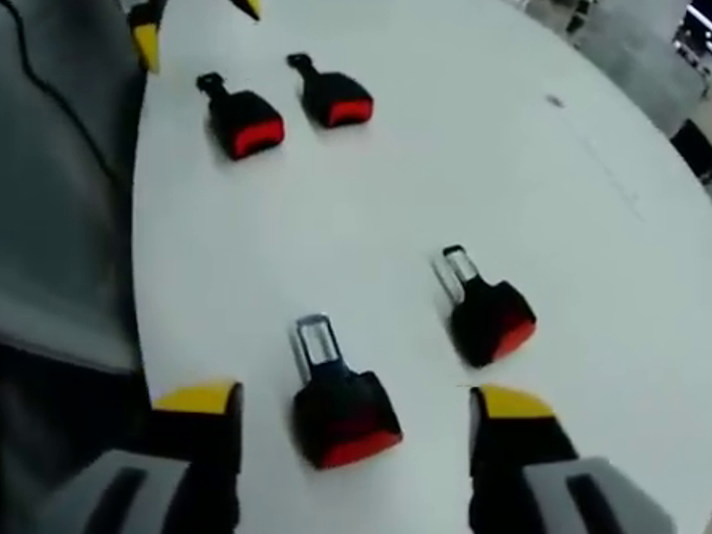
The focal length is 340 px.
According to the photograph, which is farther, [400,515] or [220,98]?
[220,98]

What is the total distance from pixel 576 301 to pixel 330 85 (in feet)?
1.009

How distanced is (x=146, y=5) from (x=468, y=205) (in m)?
0.349

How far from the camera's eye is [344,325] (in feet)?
0.700

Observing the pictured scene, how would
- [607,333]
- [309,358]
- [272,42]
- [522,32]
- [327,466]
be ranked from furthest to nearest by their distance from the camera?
[522,32]
[272,42]
[607,333]
[309,358]
[327,466]

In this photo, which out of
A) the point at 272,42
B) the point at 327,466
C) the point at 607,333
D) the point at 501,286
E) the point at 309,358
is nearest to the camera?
the point at 327,466

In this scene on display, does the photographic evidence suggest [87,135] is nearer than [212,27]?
Yes

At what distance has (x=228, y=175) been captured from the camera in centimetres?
25.2

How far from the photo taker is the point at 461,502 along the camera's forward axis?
0.554 ft

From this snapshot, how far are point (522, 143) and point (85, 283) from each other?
0.456 metres

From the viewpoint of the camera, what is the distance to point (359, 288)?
228 millimetres

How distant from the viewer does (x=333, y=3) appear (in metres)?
0.498

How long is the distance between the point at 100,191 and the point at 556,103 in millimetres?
651

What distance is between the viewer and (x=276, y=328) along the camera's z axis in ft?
0.666

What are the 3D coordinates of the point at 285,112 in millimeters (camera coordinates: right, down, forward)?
(-68, -151, 302)

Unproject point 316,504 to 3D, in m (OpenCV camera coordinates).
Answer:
(-0.021, 0.136, 0.157)

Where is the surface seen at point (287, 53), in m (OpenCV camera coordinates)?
(-0.086, -0.272, 0.365)

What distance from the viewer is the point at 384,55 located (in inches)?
15.95

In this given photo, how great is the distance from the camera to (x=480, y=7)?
72.6 centimetres

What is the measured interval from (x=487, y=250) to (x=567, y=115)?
15.36 inches

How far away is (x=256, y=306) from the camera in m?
0.208

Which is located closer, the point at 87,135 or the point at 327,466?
the point at 327,466

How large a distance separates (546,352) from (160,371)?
272mm
